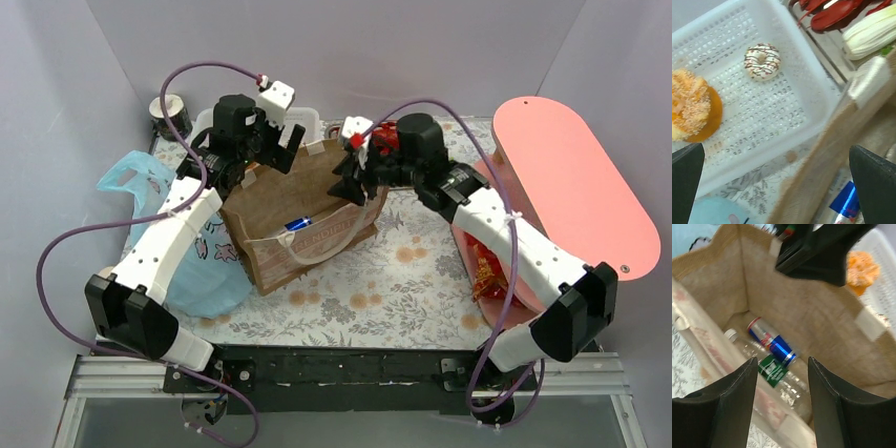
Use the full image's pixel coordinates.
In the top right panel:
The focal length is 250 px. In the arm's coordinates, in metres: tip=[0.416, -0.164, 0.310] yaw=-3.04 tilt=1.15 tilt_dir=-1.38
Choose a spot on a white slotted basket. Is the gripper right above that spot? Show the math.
White slotted basket: at (770, 112)
Going straight down, the gripper lands at: (811, 174)
Offset right in the picture ≈ -0.070 m
Offset up in the picture ≈ 0.113 m
Picture right, in the arm's axes = (cos(yaw), sin(yaw)) = (cos(-3.04), sin(-3.04)) = (-0.995, -0.101)
Picture up, in the arm's axes = (-sin(yaw), cos(yaw)) = (0.101, -0.995)
Move = offset right * picture right + offset up * picture up = -0.070 * (-0.995, -0.101) + 0.113 * (0.101, -0.995) = (0.081, -0.105) m
Goal = tip + move = (0.416, -0.164) + (0.081, -0.105) = (0.497, -0.269) m
Length of the move = sqrt(0.081^2 + (-0.105)^2) = 0.133 m
Lined up (within 0.02 m)? 0.133 >= 0.02, so no
